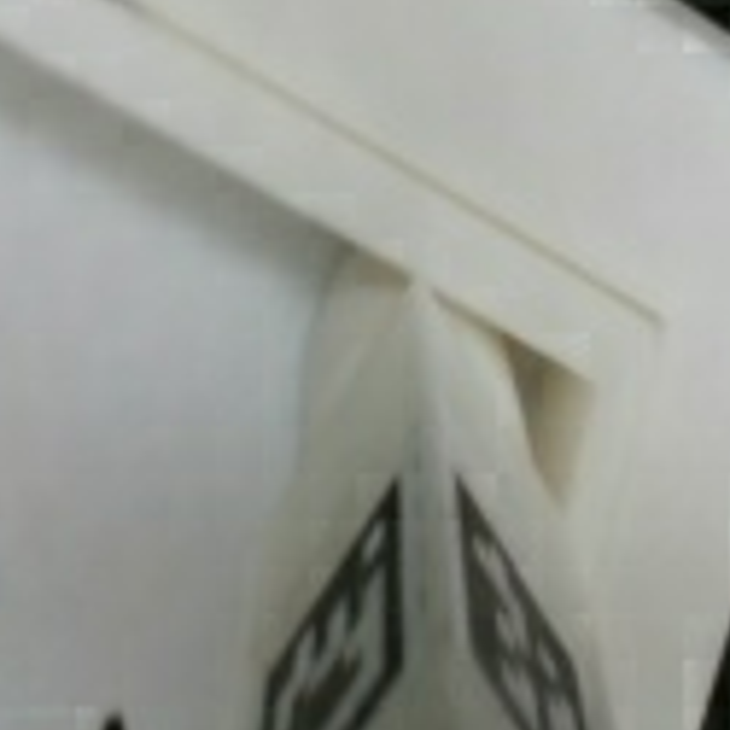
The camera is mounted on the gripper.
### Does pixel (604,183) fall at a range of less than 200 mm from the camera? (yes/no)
Yes

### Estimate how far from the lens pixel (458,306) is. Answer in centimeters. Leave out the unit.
11.9

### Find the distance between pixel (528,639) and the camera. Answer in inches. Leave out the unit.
3.1

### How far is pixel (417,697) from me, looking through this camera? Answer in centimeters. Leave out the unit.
6.6

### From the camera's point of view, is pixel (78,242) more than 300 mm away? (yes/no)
No

